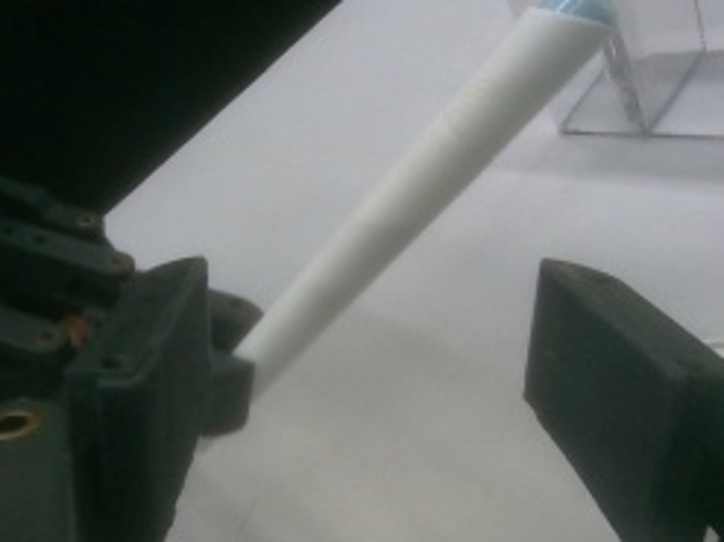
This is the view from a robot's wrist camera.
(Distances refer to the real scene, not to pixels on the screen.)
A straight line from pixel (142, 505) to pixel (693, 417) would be 0.059 metres long.
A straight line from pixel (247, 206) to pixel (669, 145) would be 0.234 metres long.
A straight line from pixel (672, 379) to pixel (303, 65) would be 0.494 metres long.
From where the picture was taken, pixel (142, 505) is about 0.069 metres away.
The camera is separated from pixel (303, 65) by 0.521 metres.
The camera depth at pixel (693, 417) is 0.068 metres.
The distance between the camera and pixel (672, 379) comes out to 0.068 metres.
